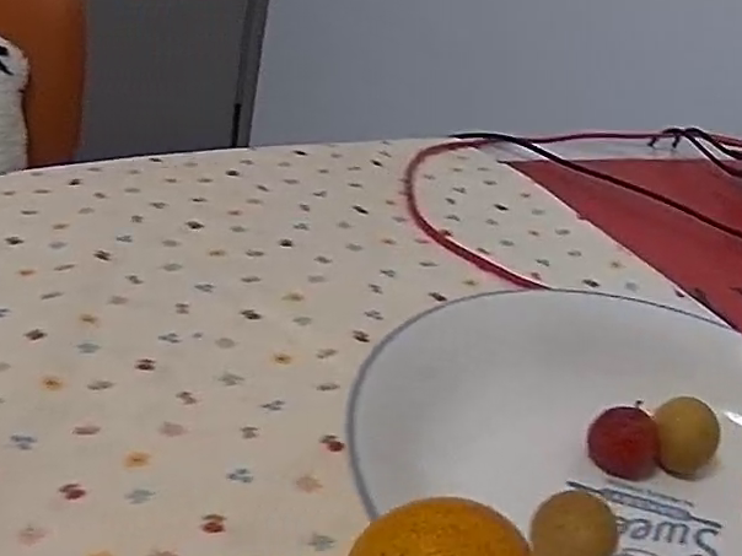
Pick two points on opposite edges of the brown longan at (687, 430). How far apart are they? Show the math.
True span ≈ 2.8 cm
Opposite edges: (682, 397), (695, 476)
Apparent span = √((695 − 682)² + (476 − 397)²) = 80 px
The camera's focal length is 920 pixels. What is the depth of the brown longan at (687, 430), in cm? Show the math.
Distance from the camera = focal length × true span / apparent span = 920 × 2.8 / 80 = 32.2 cm
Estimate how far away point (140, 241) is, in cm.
40.4
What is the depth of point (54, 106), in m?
0.753
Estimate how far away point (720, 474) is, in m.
0.325
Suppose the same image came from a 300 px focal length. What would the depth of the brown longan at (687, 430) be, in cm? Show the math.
Distance from the camera = focal length × true span / apparent span = 300 × 2.8 / 80 = 10.5 cm
